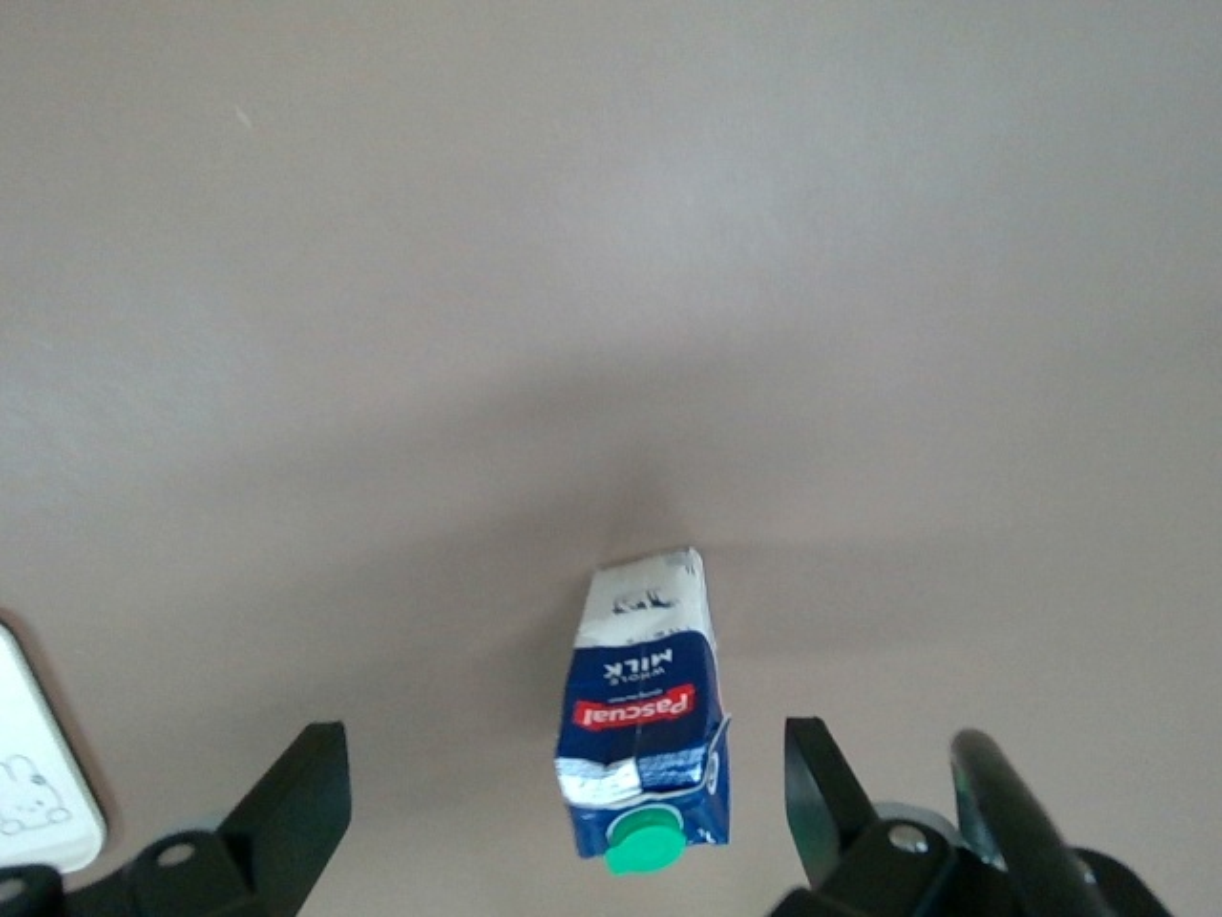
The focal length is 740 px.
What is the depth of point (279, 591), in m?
0.52
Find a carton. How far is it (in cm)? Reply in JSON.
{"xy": [646, 738], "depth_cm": 27.4}
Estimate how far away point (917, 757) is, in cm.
52.8
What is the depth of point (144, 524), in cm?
51.2
